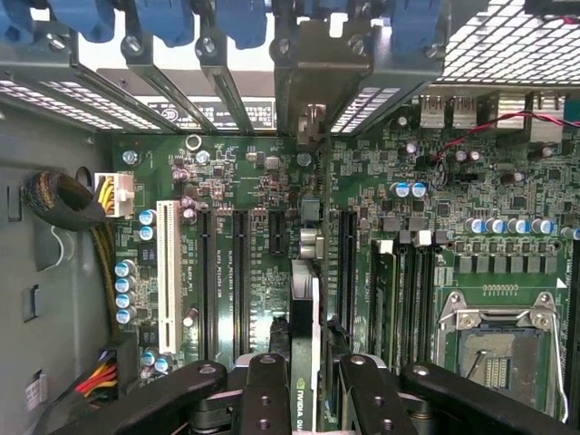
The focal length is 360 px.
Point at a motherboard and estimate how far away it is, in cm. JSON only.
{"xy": [441, 258], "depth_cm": 21.3}
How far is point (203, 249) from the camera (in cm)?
20.7
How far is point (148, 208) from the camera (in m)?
0.207
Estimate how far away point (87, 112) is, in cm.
15.2
